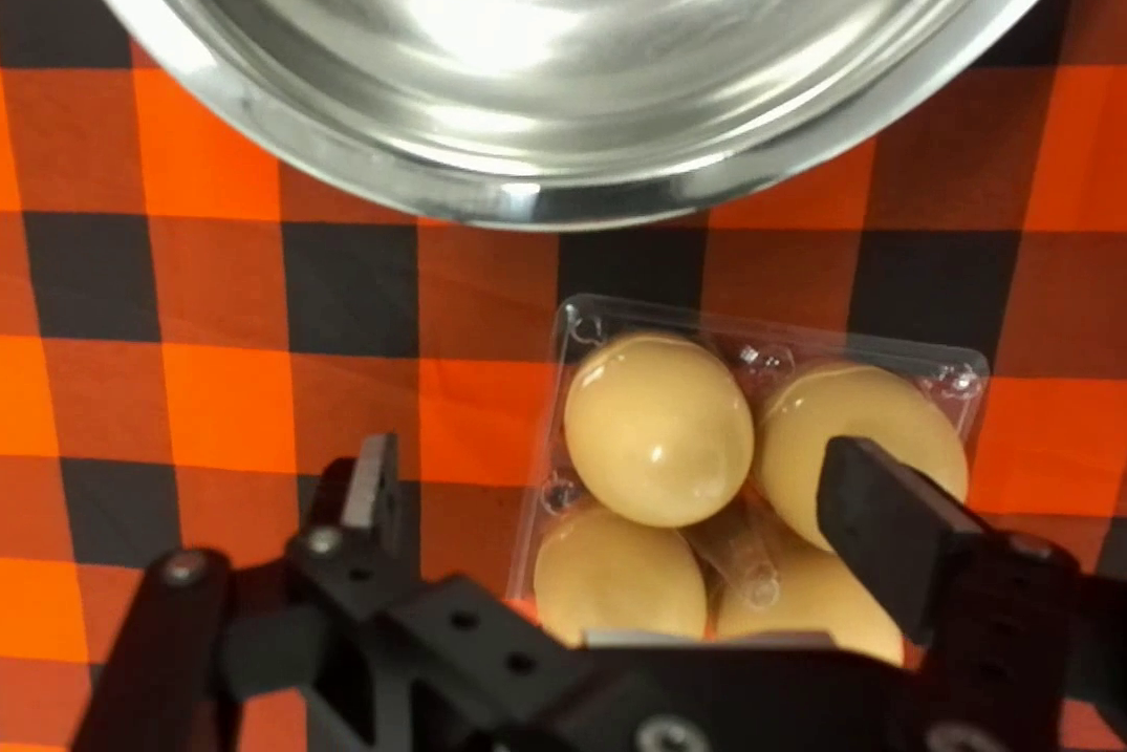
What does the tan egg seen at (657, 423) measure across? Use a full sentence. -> The span of the tan egg seen at (657, 423) from edge to edge is 42 mm.
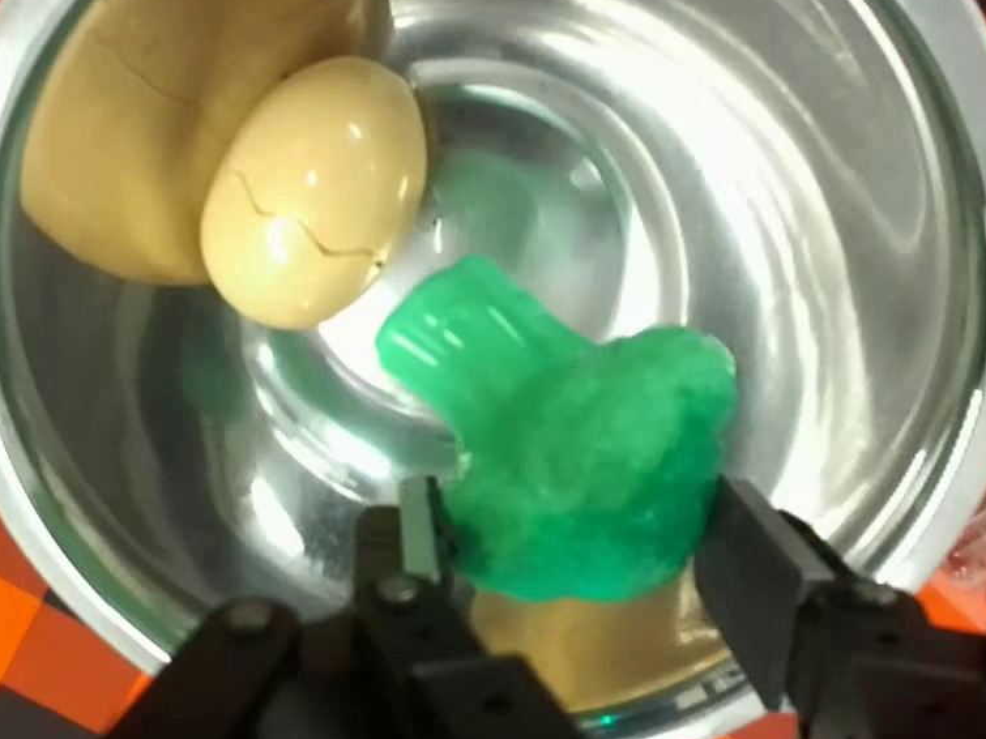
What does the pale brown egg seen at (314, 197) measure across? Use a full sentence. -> The span of the pale brown egg seen at (314, 197) from edge to edge is 41 mm.
